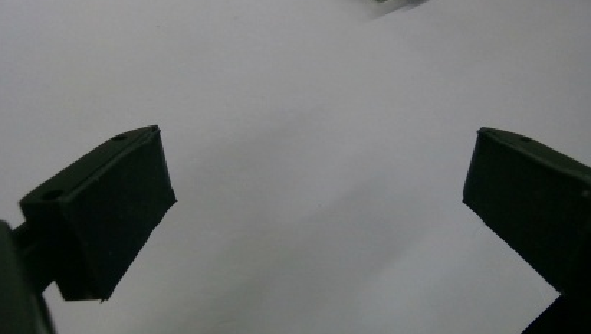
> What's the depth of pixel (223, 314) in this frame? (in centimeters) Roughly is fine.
Roughly 14 centimeters.
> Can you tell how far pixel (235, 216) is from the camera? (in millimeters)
The camera is 168 millimeters from pixel (235, 216).
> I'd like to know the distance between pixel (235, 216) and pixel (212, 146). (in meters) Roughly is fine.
About 0.05 meters.
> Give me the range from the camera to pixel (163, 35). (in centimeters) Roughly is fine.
The camera is 25 centimeters from pixel (163, 35).
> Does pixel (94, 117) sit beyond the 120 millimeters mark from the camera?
yes
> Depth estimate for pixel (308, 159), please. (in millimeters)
Maybe 188 millimeters.
